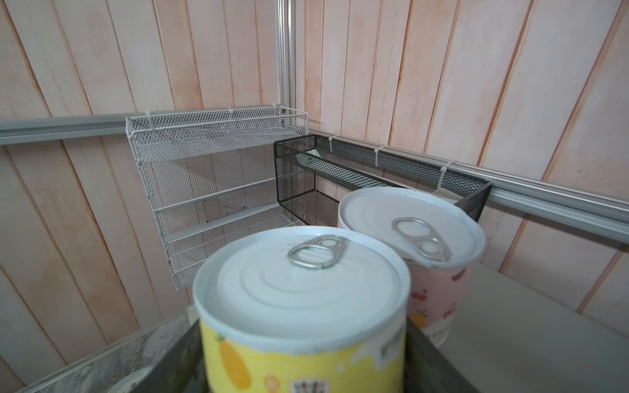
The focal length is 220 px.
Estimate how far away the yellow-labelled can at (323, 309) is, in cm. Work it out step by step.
True size ~ 6.1 cm
Opposite edges: (197, 309), (405, 309)
Apparent size = 405 - 197 = 208 px
Depth = focal length * true size / apparent size = 220 * 6.1 / 208 = 6.5 cm
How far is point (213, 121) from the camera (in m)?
0.43
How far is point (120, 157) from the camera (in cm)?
42.8
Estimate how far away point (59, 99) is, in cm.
36.0
